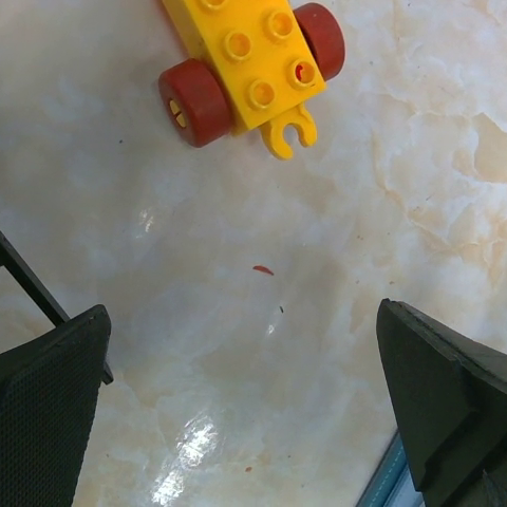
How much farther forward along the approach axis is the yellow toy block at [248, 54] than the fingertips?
2.1in.
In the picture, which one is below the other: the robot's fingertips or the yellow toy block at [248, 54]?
The robot's fingertips.
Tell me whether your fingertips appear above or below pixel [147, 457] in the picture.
Above.
